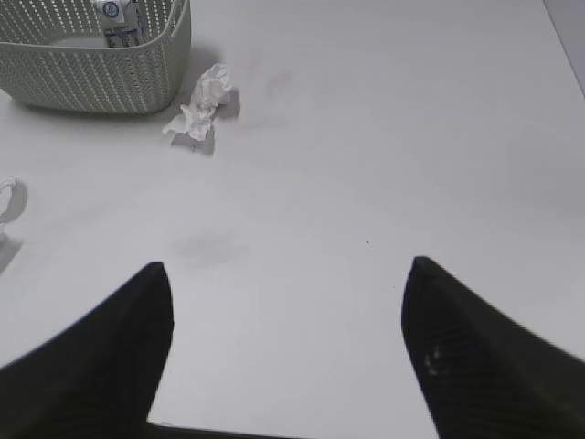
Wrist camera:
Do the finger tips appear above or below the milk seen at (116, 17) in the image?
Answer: below
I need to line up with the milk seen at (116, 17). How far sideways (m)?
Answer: 0.159 m left
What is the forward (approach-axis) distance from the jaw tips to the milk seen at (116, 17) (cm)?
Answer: 37.2 cm
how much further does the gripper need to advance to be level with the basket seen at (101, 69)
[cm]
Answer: 31.9 cm
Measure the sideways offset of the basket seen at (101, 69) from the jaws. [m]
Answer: 0.161 m left
